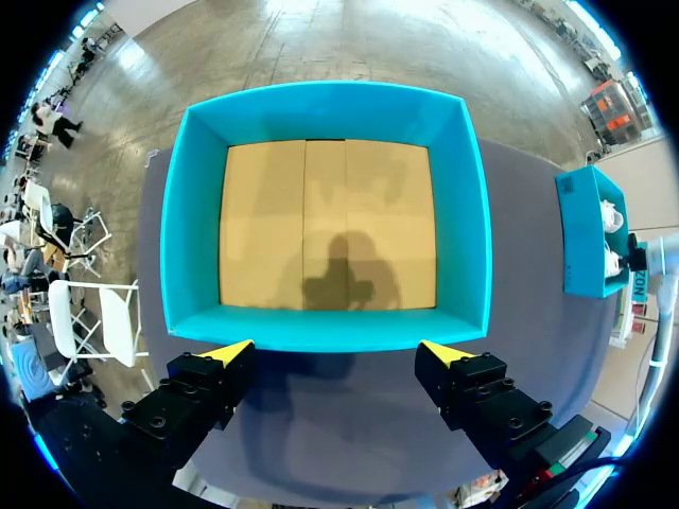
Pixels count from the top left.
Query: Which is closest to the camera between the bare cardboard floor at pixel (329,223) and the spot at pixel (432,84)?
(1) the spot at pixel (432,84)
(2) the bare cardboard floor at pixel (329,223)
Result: (2) the bare cardboard floor at pixel (329,223)
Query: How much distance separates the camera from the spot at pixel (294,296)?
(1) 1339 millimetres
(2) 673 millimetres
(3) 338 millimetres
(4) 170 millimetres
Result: (3) 338 millimetres
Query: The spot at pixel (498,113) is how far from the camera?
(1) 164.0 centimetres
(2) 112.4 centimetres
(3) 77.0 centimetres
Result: (2) 112.4 centimetres
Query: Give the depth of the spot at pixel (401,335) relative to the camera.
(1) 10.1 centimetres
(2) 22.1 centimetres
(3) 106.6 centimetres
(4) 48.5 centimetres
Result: (2) 22.1 centimetres
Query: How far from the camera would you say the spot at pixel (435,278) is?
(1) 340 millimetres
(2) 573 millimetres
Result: (1) 340 millimetres
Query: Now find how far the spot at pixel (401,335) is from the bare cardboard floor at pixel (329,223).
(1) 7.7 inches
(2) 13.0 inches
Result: (1) 7.7 inches
